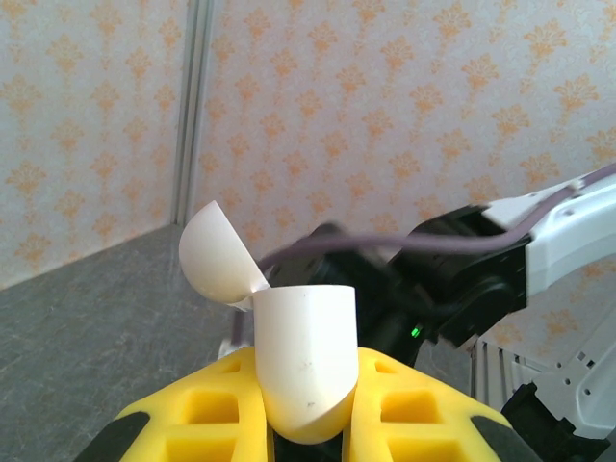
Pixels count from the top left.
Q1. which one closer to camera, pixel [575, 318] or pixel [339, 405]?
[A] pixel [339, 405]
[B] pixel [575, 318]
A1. A

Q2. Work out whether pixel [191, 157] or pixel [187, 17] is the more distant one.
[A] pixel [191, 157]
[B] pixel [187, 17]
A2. A

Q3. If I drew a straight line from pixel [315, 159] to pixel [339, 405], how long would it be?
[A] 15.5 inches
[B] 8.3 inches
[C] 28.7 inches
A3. C

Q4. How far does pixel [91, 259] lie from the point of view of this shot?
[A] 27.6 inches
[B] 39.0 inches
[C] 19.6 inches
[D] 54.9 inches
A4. A

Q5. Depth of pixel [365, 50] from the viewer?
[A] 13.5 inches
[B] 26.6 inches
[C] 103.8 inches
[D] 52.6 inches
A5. B

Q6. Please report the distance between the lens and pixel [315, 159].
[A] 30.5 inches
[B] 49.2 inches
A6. A

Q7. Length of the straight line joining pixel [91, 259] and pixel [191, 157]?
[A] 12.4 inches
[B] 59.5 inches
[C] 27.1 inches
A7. A

